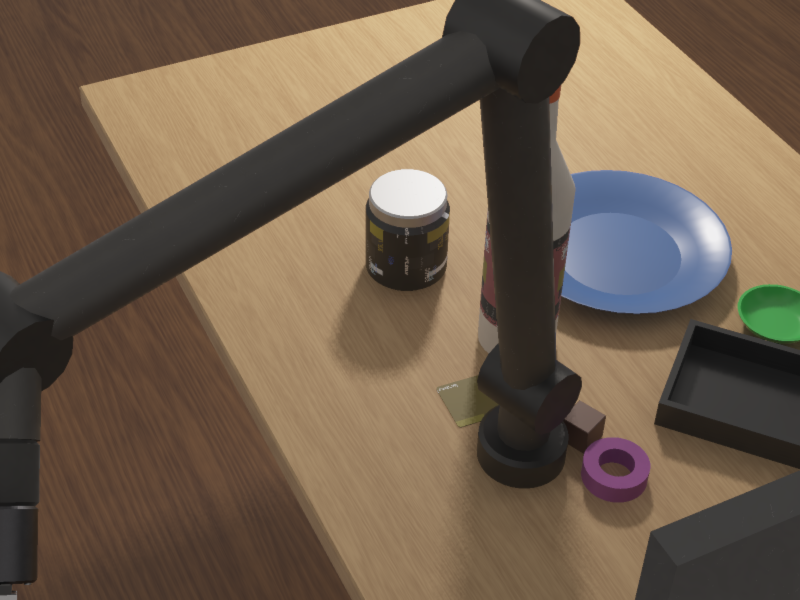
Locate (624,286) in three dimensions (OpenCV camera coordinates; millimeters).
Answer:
(228, -14, 1397)

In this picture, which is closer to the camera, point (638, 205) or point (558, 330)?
point (558, 330)

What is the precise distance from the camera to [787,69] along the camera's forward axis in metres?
3.13

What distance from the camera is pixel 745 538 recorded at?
1.935 feet

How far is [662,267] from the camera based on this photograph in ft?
4.66

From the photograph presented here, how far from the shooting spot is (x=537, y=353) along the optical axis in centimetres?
110.2

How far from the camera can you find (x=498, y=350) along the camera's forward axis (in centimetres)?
115.9

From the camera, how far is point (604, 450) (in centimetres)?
121.7

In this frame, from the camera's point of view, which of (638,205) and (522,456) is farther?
(638,205)

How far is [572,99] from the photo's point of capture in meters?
1.64

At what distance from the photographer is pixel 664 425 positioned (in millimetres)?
1262

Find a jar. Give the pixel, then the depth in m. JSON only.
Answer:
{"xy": [407, 230], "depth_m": 1.333}

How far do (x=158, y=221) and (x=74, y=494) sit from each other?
55.93 inches

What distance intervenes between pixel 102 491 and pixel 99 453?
81 millimetres

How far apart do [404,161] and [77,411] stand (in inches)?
40.09

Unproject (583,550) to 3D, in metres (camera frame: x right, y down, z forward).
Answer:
(0.155, 0.211, 1.161)

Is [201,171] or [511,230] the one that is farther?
[201,171]

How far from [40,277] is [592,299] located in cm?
63.7
